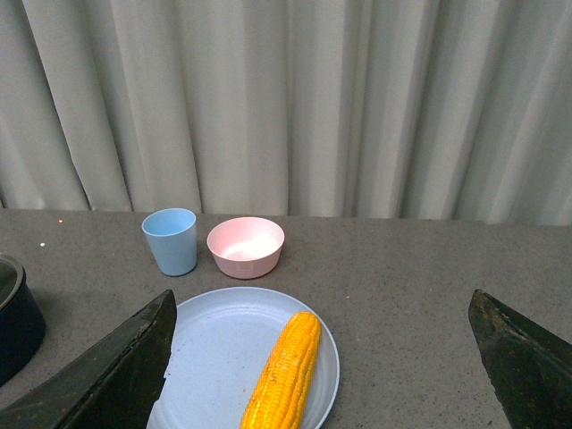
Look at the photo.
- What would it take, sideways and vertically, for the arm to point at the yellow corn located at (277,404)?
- 1.6 cm left, 23.3 cm down
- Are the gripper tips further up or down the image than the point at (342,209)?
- down
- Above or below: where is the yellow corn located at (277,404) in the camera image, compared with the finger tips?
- below
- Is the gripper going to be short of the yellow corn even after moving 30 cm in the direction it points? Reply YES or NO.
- NO
